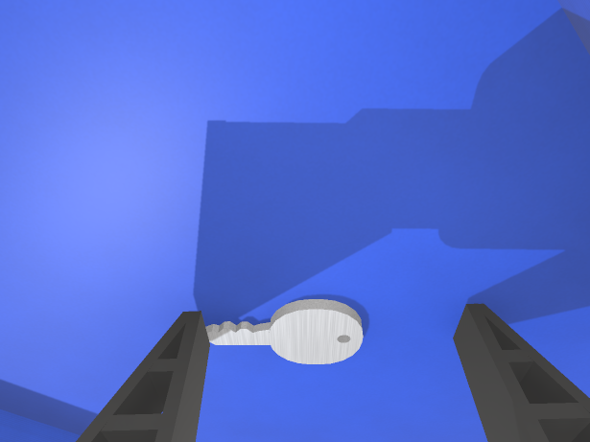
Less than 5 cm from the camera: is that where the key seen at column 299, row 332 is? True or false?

False

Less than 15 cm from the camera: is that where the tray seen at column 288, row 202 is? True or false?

True

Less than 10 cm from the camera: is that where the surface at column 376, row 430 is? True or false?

False

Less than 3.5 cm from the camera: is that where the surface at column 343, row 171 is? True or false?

False

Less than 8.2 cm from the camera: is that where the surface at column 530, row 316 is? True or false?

False

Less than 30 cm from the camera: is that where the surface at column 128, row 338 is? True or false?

True

